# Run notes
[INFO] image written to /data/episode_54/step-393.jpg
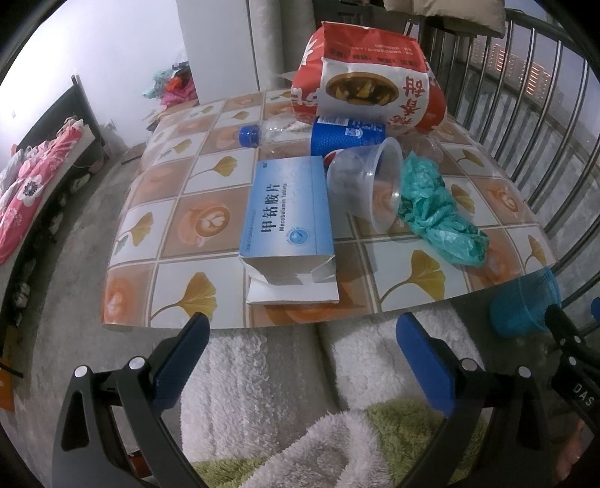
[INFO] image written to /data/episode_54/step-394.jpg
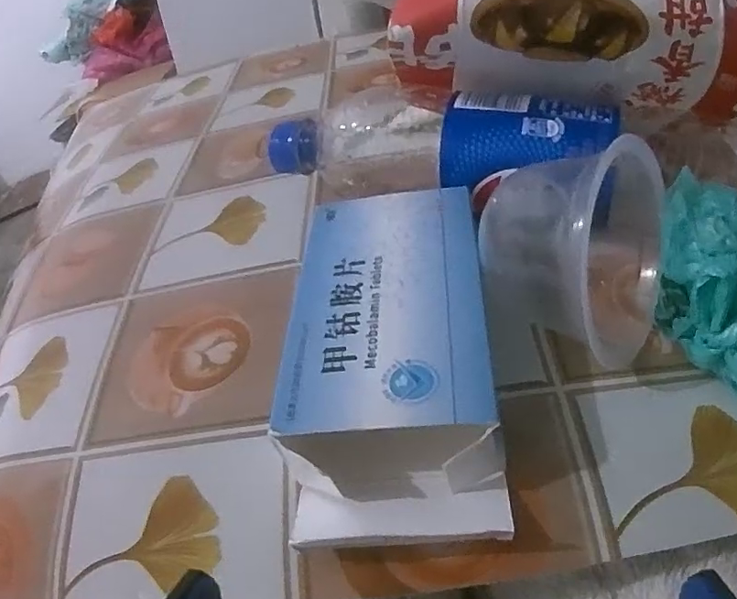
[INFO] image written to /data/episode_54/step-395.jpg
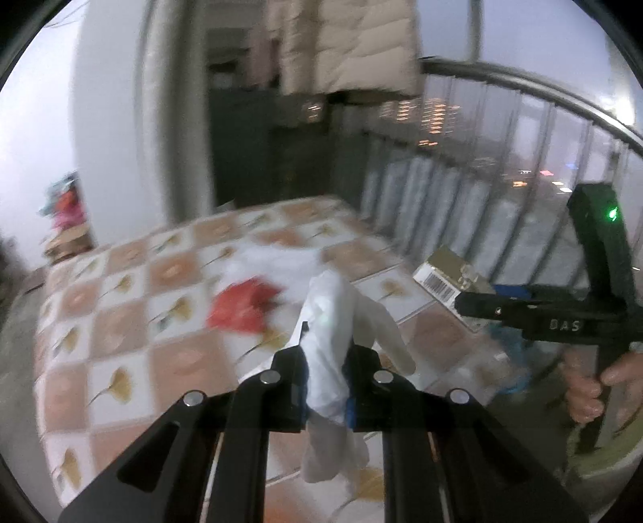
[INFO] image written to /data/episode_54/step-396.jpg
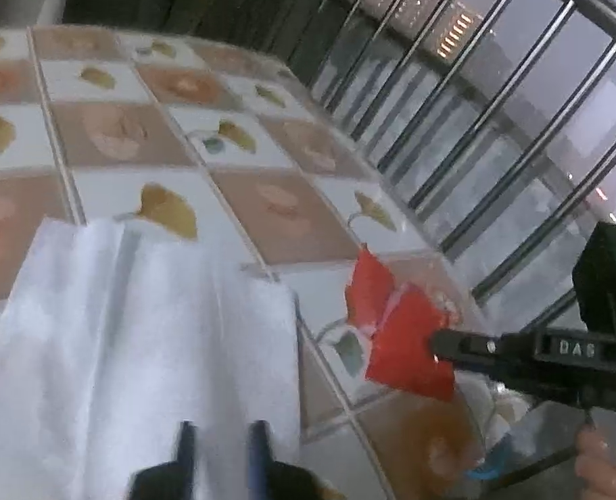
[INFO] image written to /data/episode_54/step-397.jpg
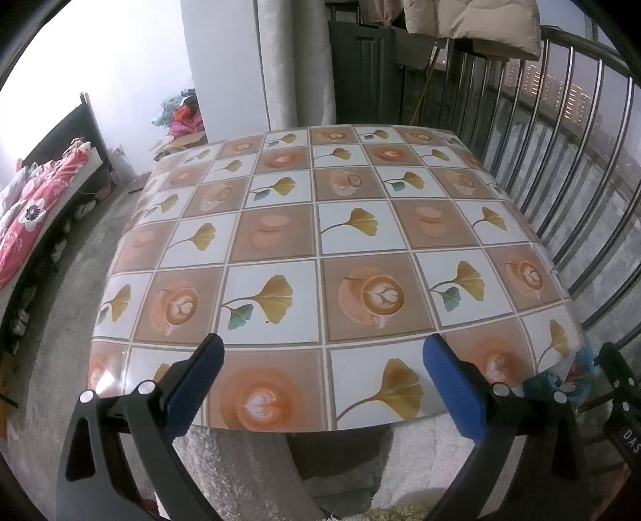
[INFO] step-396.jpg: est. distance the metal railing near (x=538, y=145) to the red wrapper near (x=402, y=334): 82.2 centimetres
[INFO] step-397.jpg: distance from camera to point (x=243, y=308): 21.9 centimetres
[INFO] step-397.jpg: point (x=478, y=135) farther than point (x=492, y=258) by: 83.8 centimetres
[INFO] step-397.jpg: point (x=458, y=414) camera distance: 6.8 centimetres
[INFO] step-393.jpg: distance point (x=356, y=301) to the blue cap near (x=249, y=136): 23.1 centimetres
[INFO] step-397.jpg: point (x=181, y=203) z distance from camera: 34.3 centimetres
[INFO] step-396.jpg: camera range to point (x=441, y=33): 103.9 centimetres
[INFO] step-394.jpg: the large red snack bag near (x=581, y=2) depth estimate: 18.7 centimetres
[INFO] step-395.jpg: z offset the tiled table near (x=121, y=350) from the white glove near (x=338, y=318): 12.0 centimetres
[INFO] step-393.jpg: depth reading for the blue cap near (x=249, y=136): 26.0 centimetres
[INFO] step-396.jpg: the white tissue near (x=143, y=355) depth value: 16.3 centimetres
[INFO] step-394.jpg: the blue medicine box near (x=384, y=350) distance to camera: 18.5 centimetres
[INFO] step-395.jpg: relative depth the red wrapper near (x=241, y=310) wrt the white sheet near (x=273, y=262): -11.7 centimetres
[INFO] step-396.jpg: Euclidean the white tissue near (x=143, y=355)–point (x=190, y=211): 11.0 centimetres
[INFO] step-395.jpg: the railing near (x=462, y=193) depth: 93.0 centimetres
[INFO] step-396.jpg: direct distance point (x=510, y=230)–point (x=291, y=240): 93.7 centimetres
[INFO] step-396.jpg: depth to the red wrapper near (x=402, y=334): 24.7 centimetres
